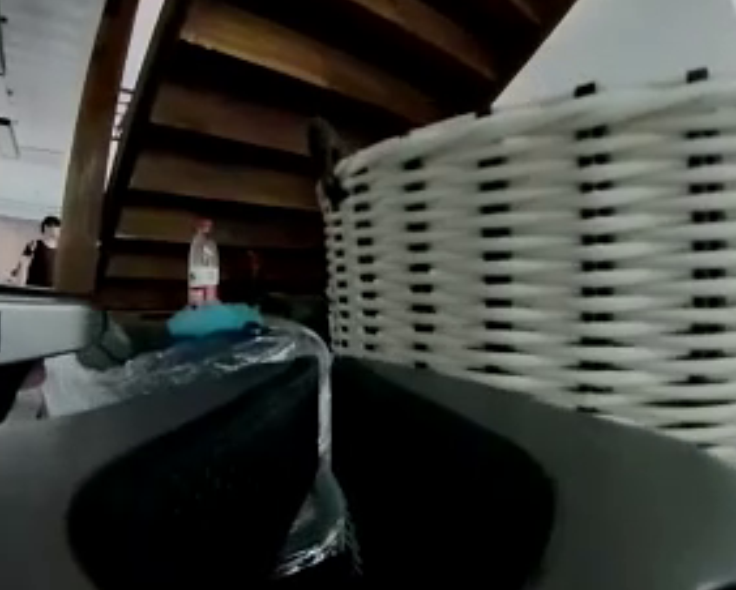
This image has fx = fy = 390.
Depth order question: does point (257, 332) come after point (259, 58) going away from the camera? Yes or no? no
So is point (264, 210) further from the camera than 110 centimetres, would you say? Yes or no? yes
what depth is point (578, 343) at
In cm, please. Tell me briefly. Looks like 15.0 centimetres.
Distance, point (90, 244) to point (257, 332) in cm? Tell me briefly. 98.7 centimetres or so.
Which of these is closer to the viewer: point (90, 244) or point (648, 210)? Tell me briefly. It looks like point (648, 210) is nearer.
